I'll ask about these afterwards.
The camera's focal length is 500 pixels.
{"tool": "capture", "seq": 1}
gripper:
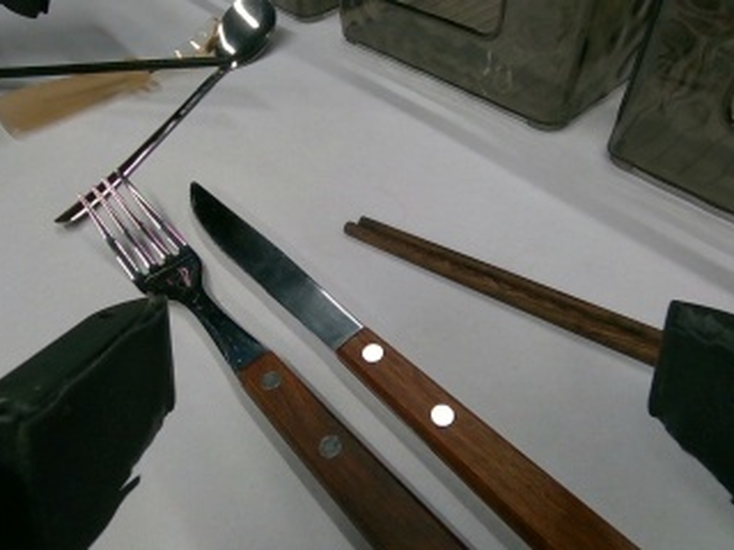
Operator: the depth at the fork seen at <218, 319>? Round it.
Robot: 16 centimeters.
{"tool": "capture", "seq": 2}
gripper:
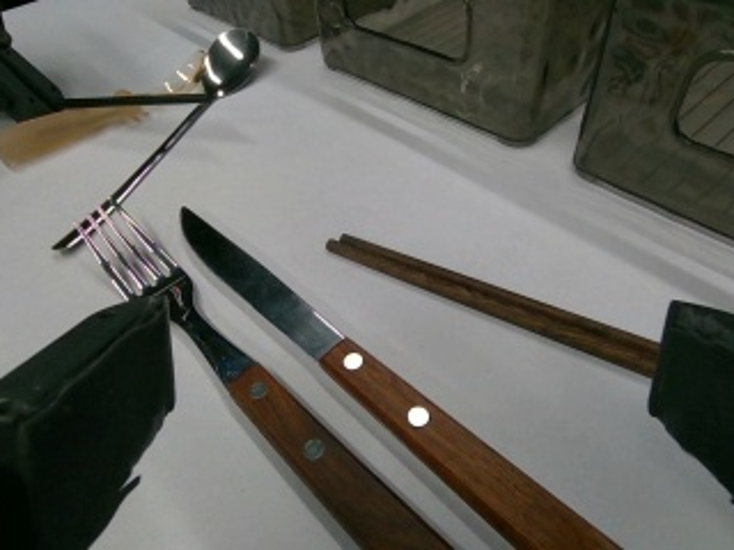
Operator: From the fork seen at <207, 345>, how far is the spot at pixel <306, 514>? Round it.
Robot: 7 centimeters.
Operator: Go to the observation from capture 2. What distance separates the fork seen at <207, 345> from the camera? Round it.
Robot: 17 centimeters.
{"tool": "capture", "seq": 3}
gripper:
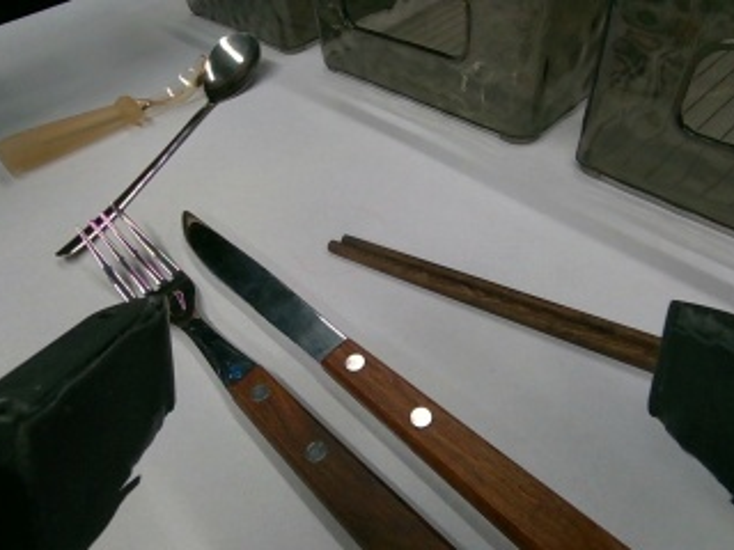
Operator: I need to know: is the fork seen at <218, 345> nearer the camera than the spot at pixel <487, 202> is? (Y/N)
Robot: Y.
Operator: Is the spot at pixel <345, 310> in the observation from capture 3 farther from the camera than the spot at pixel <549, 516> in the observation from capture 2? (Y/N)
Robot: Y.
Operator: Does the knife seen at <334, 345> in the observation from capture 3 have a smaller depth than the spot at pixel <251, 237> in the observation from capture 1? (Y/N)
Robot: Y.
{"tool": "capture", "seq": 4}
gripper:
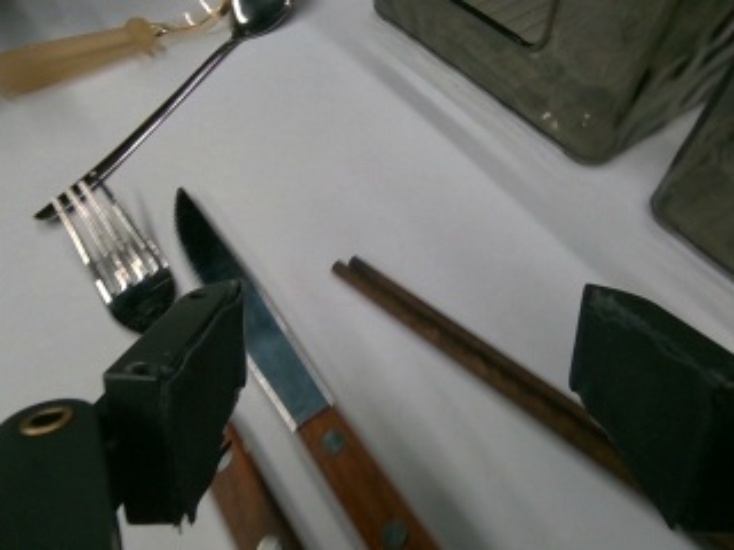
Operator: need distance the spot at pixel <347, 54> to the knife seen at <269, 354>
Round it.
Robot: 16 centimeters.
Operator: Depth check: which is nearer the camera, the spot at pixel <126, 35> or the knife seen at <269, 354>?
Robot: The knife seen at <269, 354>.
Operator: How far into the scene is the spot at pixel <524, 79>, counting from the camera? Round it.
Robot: 19 centimeters.
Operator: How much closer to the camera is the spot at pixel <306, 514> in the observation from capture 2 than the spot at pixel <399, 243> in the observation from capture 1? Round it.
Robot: 5 centimeters.
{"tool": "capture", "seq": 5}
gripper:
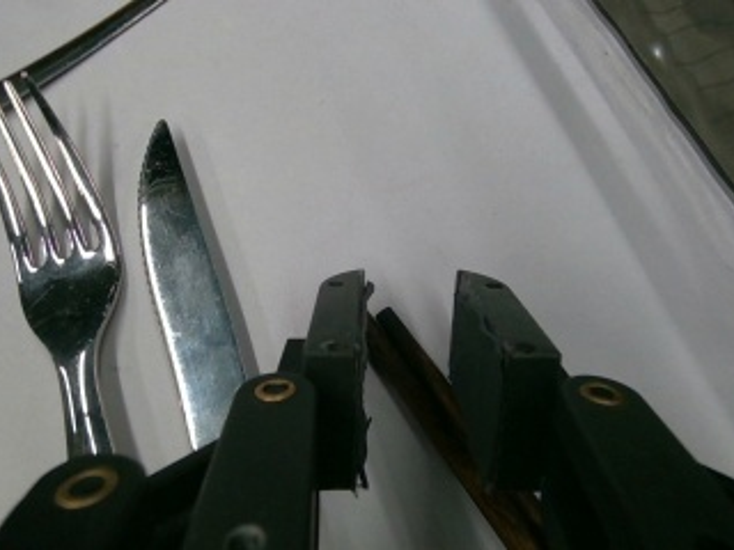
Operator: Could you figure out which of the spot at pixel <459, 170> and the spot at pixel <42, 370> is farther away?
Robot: The spot at pixel <459, 170>.
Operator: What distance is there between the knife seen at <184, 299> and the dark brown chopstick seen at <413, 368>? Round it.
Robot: 5 centimeters.
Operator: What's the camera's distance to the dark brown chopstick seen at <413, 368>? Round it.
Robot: 11 centimeters.
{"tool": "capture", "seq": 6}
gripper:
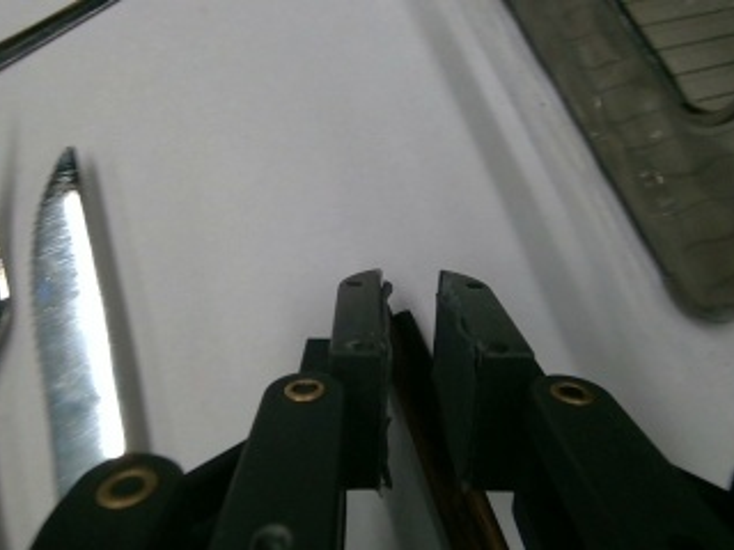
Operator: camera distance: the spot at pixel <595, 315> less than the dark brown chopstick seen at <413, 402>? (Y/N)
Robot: N.
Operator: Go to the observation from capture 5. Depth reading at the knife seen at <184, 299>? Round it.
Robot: 11 centimeters.
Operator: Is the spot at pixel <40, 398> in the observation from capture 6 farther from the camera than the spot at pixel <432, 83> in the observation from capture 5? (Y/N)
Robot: N.
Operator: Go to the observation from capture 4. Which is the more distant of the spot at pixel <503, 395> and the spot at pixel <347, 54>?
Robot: The spot at pixel <347, 54>.
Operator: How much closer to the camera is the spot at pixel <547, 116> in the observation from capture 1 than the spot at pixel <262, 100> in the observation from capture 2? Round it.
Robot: 7 centimeters.
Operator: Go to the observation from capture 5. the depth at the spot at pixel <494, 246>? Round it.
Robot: 12 centimeters.
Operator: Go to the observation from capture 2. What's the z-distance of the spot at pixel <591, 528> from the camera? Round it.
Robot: 12 centimeters.
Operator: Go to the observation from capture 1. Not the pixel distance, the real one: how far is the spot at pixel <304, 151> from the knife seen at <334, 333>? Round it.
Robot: 10 centimeters.
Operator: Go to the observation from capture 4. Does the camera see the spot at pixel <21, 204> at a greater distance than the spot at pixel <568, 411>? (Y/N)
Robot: Y.
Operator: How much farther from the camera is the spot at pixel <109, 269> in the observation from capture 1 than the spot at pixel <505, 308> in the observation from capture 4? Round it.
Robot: 3 centimeters.
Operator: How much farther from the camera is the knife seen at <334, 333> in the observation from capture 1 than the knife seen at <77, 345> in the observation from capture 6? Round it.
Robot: 5 centimeters.
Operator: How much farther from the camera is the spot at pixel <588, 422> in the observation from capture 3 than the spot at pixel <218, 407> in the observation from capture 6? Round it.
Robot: 4 centimeters.
